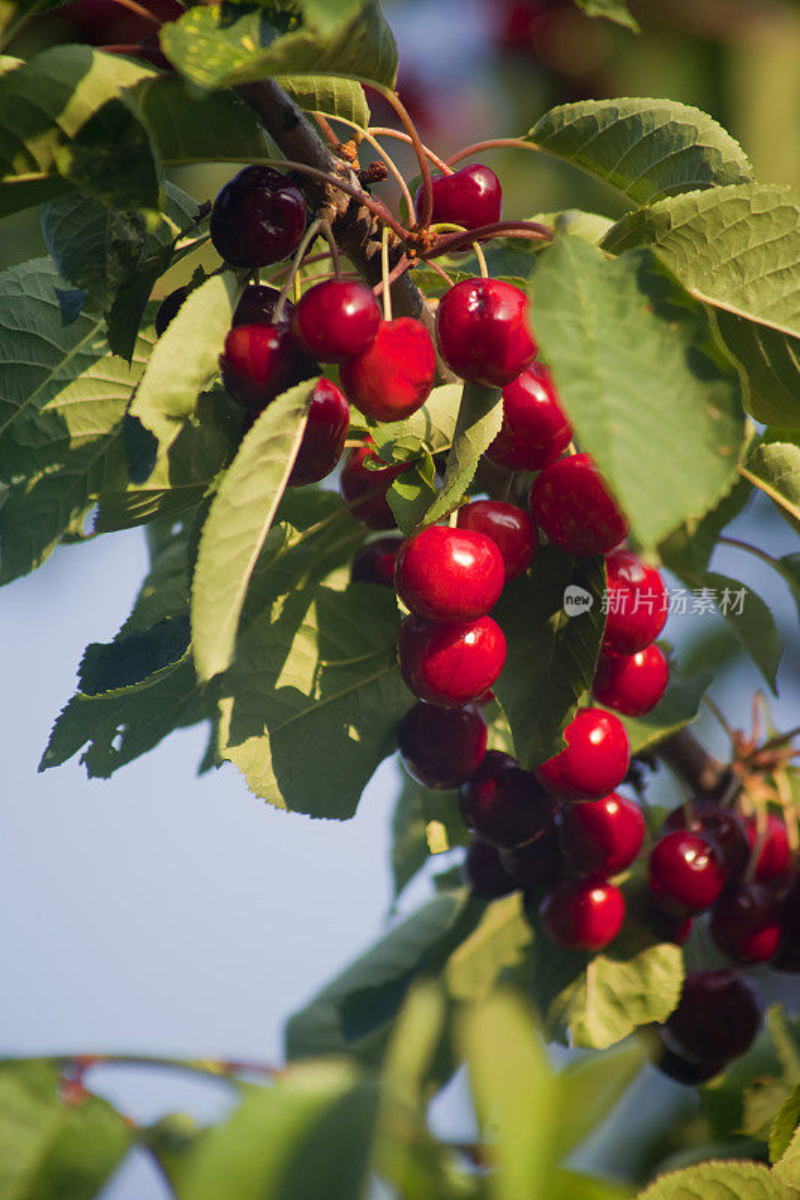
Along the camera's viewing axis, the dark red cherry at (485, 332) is 0.340 m out.
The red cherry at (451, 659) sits 0.356 m from the camera.
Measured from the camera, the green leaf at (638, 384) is 0.298 m away.
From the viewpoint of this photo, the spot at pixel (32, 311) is 0.387 m away.
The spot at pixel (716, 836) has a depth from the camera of 0.457 m.
